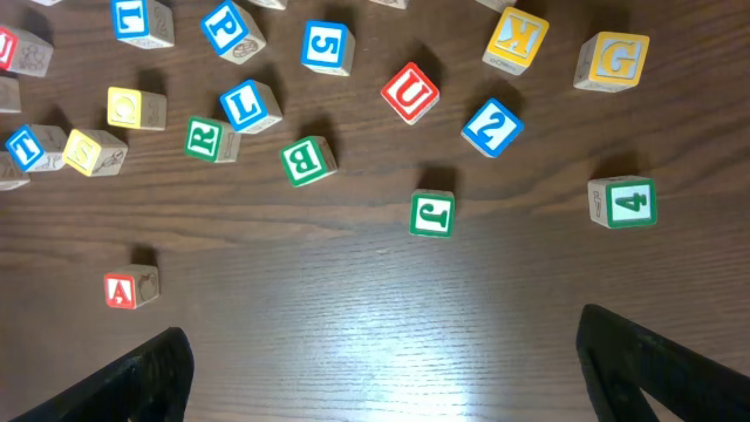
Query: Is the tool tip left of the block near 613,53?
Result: Yep.
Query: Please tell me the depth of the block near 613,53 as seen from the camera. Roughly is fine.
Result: 24 cm.
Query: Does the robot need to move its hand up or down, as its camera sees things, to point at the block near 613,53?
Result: Up.
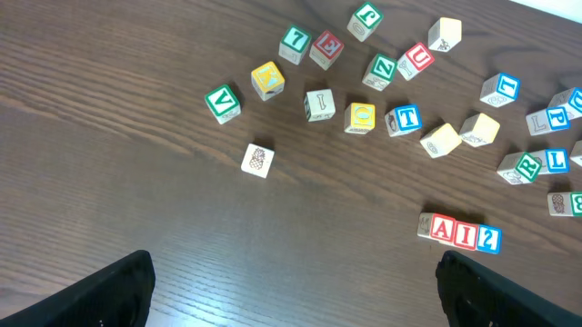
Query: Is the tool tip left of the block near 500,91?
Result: Yep.
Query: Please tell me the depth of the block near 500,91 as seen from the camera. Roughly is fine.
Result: 38 cm.
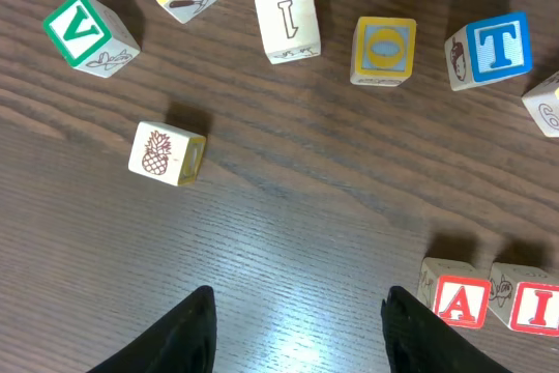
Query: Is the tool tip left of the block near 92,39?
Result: Nope.
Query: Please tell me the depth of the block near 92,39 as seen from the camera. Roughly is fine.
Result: 18 cm.
